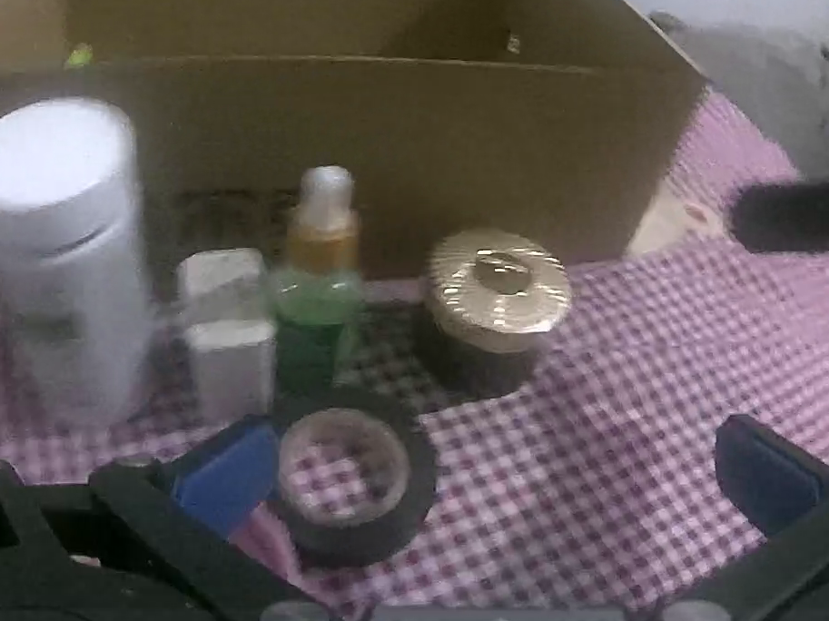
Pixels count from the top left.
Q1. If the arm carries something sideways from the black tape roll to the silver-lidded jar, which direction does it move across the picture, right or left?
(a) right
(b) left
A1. a

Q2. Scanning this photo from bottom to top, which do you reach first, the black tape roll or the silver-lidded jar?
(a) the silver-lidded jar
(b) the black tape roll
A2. b

